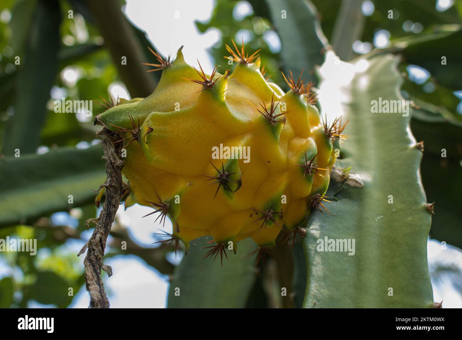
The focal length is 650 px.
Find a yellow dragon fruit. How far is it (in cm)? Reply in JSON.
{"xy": [226, 152], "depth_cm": 27.9}
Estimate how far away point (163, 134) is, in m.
0.279
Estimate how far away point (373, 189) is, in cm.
32.5
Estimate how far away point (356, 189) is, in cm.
32.5
